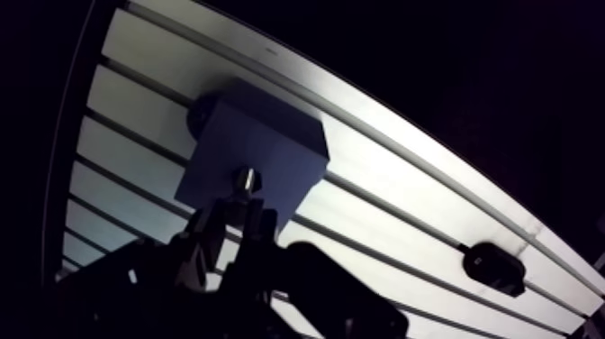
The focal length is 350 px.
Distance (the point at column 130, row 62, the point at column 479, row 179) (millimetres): 322
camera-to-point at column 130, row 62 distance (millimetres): 241
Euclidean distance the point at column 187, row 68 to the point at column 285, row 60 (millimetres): 76
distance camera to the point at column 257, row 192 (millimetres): 214
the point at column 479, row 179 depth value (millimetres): 292
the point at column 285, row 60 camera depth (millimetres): 245
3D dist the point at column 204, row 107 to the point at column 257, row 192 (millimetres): 84
